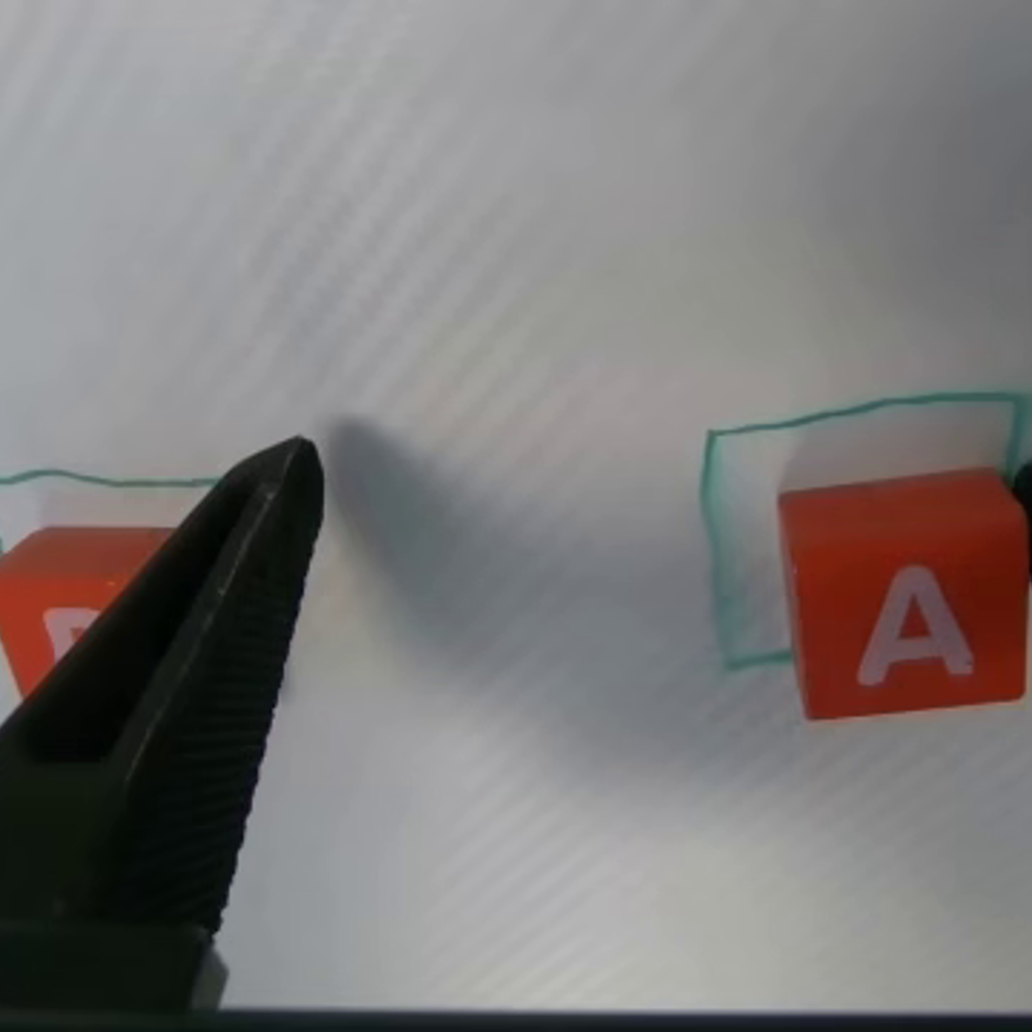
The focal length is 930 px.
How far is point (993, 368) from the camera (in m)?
0.121
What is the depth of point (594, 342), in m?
0.123
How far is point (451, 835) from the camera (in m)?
0.162
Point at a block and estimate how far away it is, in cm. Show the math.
Pixel: (907, 560)
Endpoints: (790, 606), (1027, 581)
Size in pixels = √((1027 − 790)² + (606 − 581)²) = 238 px
Physical size ≈ 3.0 cm
Distance = focal length × physical size / size in pixels = 930 × 3.0 / 238 = 11.7 cm
